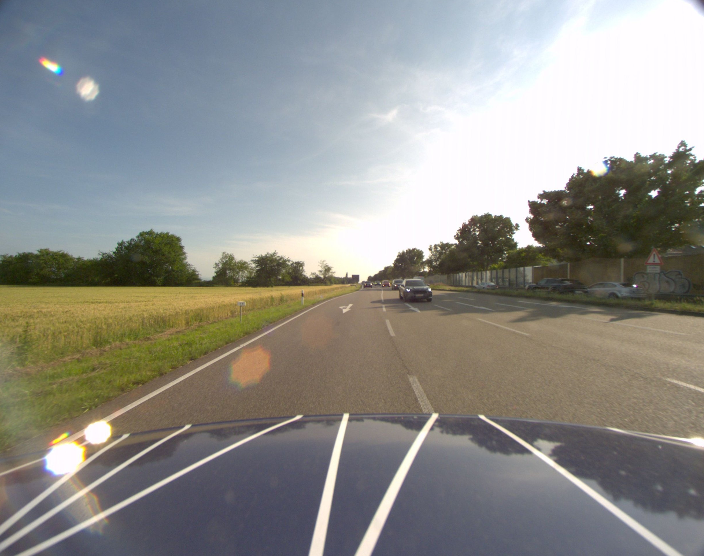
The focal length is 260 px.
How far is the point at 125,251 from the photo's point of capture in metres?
64.6

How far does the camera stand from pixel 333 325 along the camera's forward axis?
9844 mm

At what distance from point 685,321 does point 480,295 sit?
15421mm

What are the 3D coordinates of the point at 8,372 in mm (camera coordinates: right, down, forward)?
(-5906, 1626, 4368)

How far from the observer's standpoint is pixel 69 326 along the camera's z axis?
672 centimetres

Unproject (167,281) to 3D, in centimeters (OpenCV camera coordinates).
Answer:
(-4991, 94, 7000)

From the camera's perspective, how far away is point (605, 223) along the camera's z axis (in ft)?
86.7

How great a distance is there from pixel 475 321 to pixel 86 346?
458 inches

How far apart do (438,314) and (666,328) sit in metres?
7.01

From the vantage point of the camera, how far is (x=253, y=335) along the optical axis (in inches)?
318

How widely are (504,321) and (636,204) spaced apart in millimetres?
27217

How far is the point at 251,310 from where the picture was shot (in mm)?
14705

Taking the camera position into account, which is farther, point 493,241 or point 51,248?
point 51,248

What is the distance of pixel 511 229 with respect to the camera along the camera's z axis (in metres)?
58.0

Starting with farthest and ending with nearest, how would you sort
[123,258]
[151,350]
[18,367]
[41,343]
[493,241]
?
[123,258] → [493,241] → [151,350] → [41,343] → [18,367]

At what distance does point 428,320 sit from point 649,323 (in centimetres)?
728

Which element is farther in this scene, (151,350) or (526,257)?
(526,257)

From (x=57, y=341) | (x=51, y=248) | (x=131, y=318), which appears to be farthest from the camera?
(x=51, y=248)

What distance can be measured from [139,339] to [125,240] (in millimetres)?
79160

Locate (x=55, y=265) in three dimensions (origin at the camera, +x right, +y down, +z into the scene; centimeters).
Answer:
(-8676, -366, 7513)

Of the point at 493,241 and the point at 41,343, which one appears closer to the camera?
the point at 41,343

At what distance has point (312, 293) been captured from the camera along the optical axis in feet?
98.3

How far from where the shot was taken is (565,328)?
872cm
